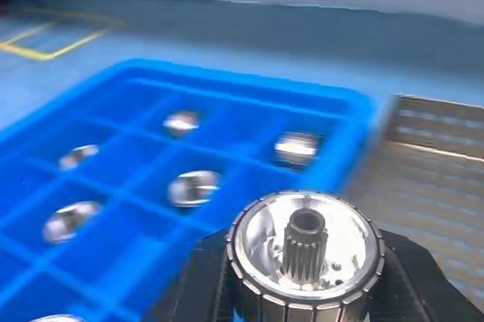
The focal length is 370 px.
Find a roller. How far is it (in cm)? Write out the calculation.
Location: (301, 269)
Edge pixels: (232, 272), (379, 272)
Size in pixels = 379 - 232 = 147 px
Actual size ≈ 3.1 cm
Distance = focal length · actual size / size in pixels = 370 · 3.1 / 147 = 7.8 cm
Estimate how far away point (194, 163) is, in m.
0.27
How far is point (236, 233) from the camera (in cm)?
8.2
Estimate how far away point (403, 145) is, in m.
0.32
